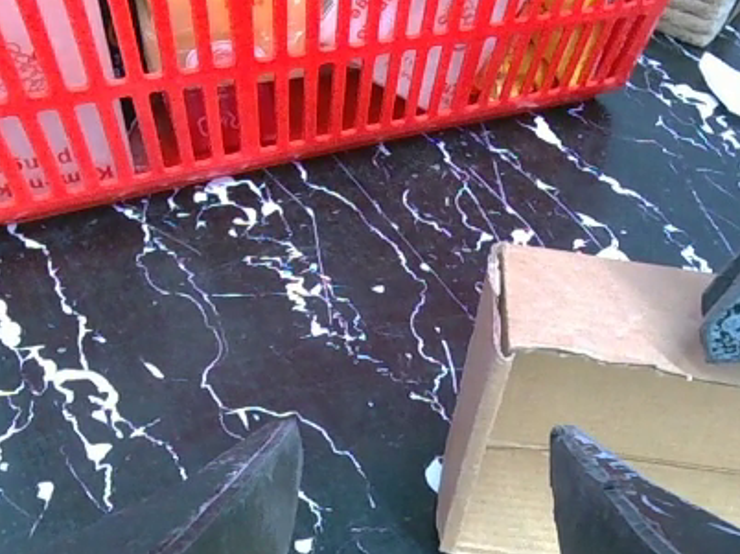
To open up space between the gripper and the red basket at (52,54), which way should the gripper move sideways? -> right
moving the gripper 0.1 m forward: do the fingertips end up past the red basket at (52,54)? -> no
